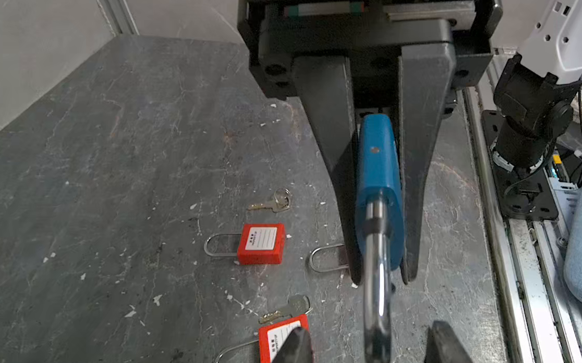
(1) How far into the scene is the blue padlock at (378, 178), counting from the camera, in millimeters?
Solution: The blue padlock at (378, 178) sits about 98 millimeters away.
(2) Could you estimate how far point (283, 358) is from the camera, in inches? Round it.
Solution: It's roughly 3 inches from the lens.
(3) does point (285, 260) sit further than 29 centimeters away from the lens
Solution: Yes
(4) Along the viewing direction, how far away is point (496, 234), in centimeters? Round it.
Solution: Maybe 39 centimeters.
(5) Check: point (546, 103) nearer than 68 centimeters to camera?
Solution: Yes
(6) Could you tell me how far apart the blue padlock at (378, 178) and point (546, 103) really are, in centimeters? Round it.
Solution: Best guess: 36 centimeters.
